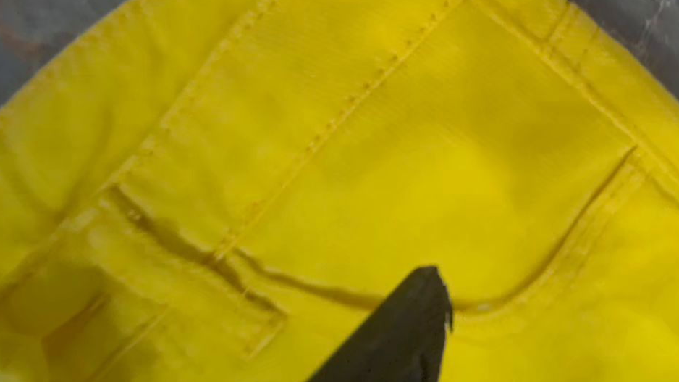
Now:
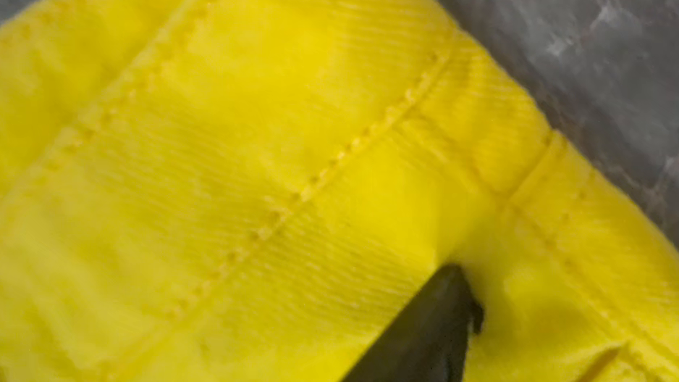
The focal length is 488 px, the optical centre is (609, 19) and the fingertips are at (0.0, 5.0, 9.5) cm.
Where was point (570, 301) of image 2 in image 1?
[592, 116]
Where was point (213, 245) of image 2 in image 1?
[340, 88]
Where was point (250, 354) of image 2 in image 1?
[360, 180]
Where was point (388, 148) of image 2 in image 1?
[460, 15]
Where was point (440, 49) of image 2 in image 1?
out of view
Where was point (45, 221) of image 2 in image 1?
[225, 84]
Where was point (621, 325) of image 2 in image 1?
[628, 129]
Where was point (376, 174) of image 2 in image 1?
[452, 35]
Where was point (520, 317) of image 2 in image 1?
[558, 135]
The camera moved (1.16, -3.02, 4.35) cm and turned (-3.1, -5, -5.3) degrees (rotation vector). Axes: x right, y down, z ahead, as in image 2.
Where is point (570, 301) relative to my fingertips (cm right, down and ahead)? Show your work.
Same point in image 1: (592, 116)
Lens distortion: small
With the camera's turn undone = (592, 116) rotated by (3.1, 5, 5.3) degrees = (627, 89)
Disparity in y = 89 - 301 = -212 px
Pixels from centre = 89 - 19 = 70 px
Depth = (focal length * move down - pixels from centre * move ahead) / disparity = (488 * (-3.02) - 70 * 4.35) / (-212) = (-1473.76 - 304.5) / (-212) = -1778.26 / (-212) = 8.4 cm
Right of the camera ~ -0.7 cm
Down from the camera ~ 4.5 cm
Offset = (right, down, depth) - fingertips = (-0.7, 4.5, 8.4) - (0.0, 5.0, 9.5) = (-0.7, -0.5, -1.1) cm
Would the fingertips close on that exact spot? maybe
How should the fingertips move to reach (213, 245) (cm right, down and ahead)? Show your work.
Same point in image 1: (340, 88)
Lens distortion: small
With the camera's turn undone = (340, 88) rotated by (3.1, 5, 5.3) degrees = (390, 37)
Disparity in y = 37 - 245 = -208 px
Pixels from centre = 37 - 19 = 18 px
Depth = (focal length * move down - pixels from centre * move ahead) / disparity = (488 * (-3.02) - 18 * 4.35) / (-208) = (-1473.76 - 78.3) / (-208) = -1552.06 / (-208) = 7.5 cm
Right of the camera ~ -6.1 cm
Down from the camera ~ 3.2 cm
Offset = (right, down, depth) - fingertips = (-6.1, 3.2, 7.5) - (0.0, 5.0, 9.5) = (-6.1, -1.8, -2.0) cm
Would the fingertips close on that exact spot? no
